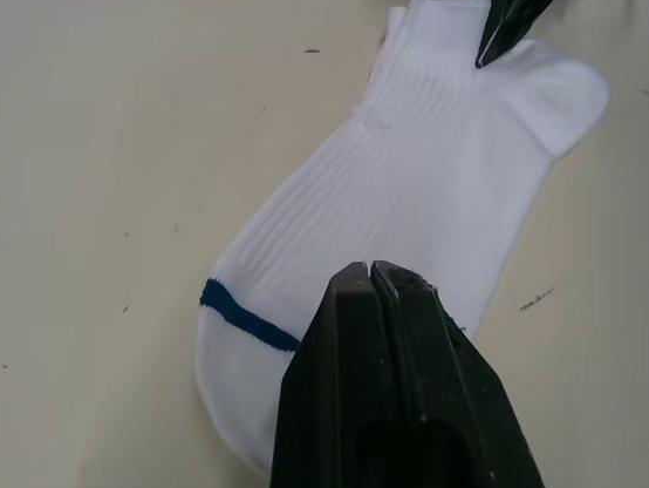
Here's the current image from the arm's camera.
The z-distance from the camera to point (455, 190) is 17.0 cm.
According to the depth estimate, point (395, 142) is 18.0 cm from the camera.
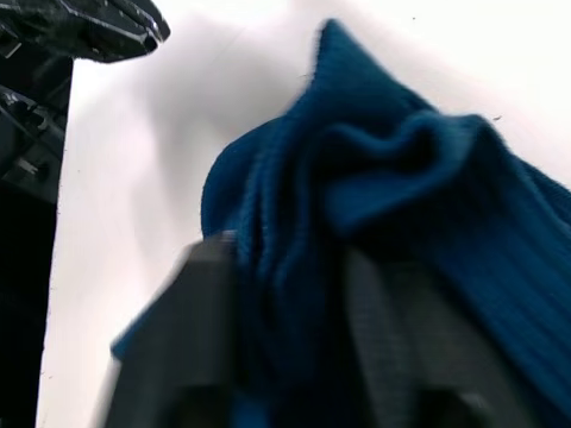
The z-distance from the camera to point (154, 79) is 25.6 cm.
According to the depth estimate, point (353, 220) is 8.0 cm from the camera.
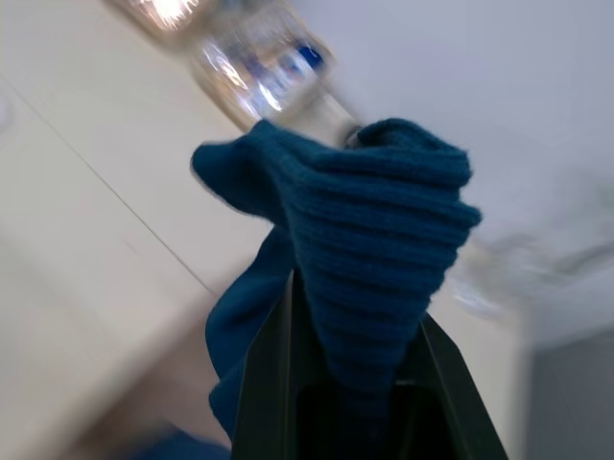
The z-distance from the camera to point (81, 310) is 25.4 cm.
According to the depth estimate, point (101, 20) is 41.2 cm from the camera.
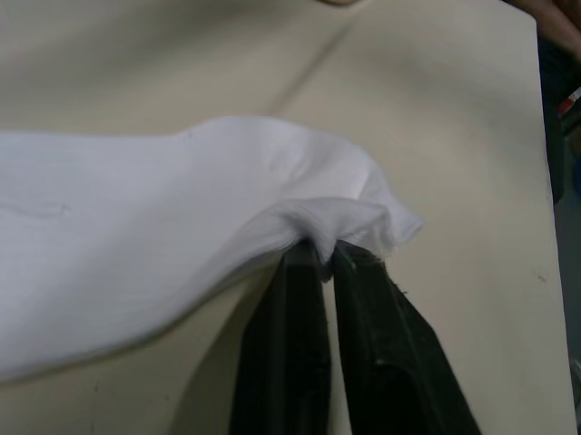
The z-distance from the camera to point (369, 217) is 11.1 cm.
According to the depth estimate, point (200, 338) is 8.5 cm from the camera.
